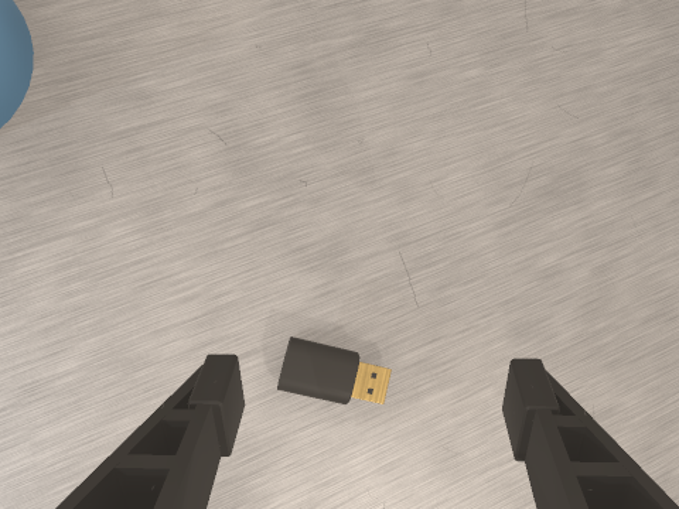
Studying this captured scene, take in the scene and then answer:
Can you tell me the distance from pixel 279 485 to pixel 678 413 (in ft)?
0.510

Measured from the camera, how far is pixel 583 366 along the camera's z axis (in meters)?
0.207

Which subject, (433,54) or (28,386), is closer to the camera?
(28,386)

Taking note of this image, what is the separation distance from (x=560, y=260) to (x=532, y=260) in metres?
0.012

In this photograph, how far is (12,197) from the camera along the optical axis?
0.606 ft

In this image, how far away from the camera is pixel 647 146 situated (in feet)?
0.730

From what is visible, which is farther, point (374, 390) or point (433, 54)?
point (433, 54)

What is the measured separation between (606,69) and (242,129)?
150 millimetres

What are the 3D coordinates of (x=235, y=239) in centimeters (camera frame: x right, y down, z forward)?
(-3.6, -0.5, 19.4)

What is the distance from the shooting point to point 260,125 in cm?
19.9

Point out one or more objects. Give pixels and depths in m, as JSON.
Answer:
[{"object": "plug", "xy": [331, 373], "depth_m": 0.183}]

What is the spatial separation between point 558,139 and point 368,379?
0.396 feet

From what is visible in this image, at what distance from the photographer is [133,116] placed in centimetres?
19.3

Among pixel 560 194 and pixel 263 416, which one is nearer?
pixel 263 416

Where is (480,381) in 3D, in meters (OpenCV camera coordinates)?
(0.052, 0.046, 0.201)

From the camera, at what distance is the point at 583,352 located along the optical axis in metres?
0.208

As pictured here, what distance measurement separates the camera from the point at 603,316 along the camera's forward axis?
211 mm

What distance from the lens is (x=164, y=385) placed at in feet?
0.606
